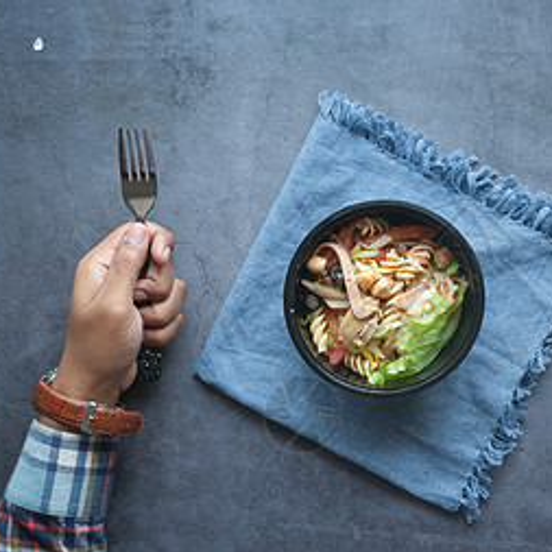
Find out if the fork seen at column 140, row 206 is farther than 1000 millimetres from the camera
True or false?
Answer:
false
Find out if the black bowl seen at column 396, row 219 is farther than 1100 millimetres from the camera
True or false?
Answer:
false
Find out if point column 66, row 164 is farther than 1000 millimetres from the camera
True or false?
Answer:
false
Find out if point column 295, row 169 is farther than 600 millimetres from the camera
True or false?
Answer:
true
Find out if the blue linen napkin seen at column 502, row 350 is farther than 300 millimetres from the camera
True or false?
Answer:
true
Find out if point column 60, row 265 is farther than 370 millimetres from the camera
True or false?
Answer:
true
